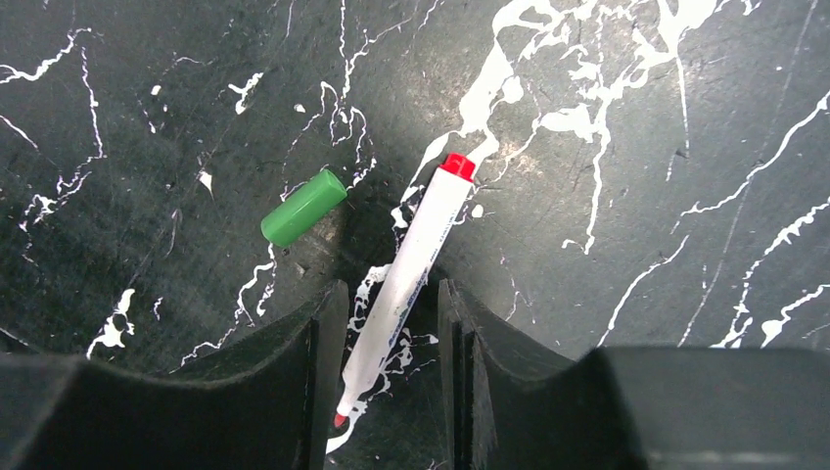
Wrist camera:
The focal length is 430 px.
### For alignment with the cap at <295, 215>, what lateral step should the arm take?
Left: 3.3 cm.

### Robot, how far forward along the approach axis is the pen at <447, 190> from your fingertips?
Roughly 2.1 cm.

### How far should the end effector advance along its axis to be level with the cap at <295, 215>?
Roughly 1.7 cm.

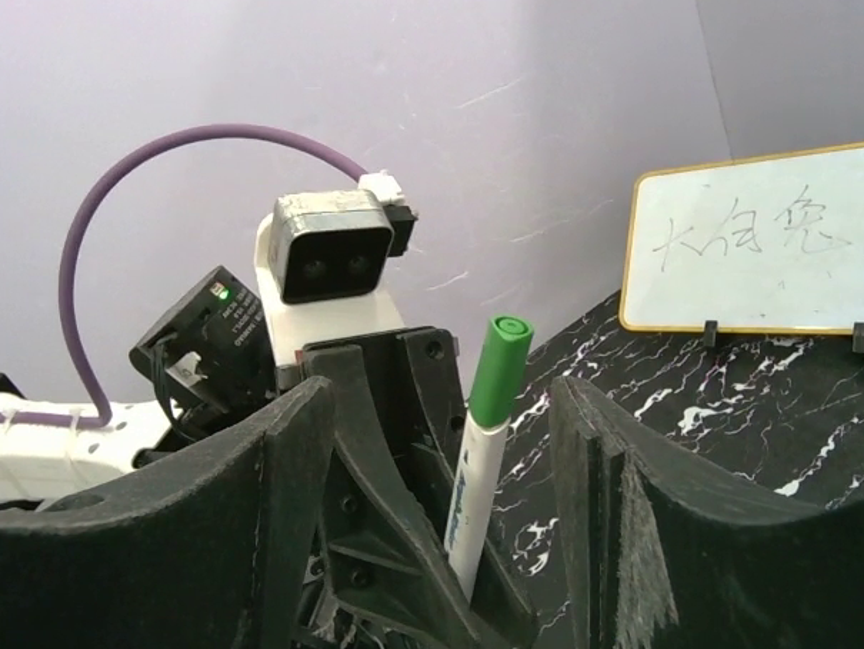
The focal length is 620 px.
### For alignment with the green cap, what lateral step should the arm take?
Right: 1.8 cm.

### Robot, how far forward along the approach axis is the green cap from your fingertips?
Roughly 1.7 cm.

